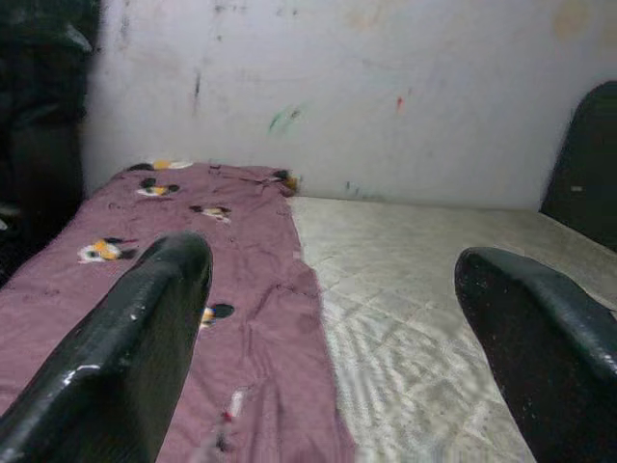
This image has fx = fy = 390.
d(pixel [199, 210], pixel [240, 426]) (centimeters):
76.3
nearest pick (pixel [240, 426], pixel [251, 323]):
pixel [240, 426]
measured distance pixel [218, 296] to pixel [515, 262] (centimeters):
73.0
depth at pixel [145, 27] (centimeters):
118.4
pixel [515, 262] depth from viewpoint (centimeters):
8.3
